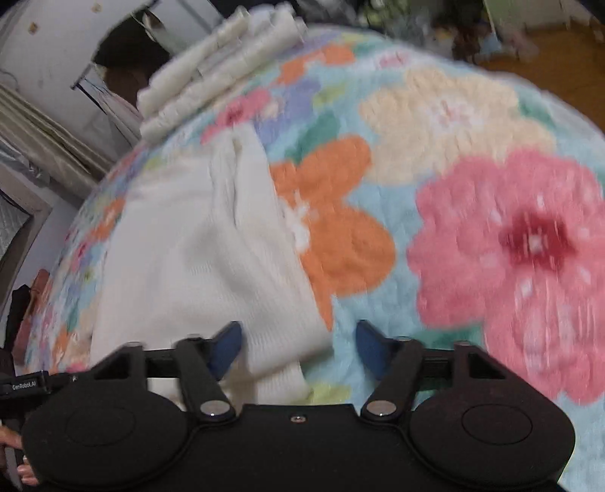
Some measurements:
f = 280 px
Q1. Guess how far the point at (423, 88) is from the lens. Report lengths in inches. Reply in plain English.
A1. In this image, the depth of the point at (423, 88) is roughly 7.8 inches.

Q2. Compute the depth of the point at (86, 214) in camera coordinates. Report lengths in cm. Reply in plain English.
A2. The camera is separated from the point at (86, 214) by 86.4 centimetres.

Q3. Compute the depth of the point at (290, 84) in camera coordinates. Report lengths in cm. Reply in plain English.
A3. The point at (290, 84) lies at roughly 37.4 centimetres from the camera.

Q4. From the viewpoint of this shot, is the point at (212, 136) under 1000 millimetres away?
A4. Yes

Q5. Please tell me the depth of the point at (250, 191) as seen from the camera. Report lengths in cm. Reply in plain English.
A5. From the lens, the point at (250, 191) is about 23.2 centimetres away.

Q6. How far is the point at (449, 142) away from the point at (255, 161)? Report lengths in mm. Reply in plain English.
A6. Taking depth into account, the point at (449, 142) and the point at (255, 161) are 176 millimetres apart.

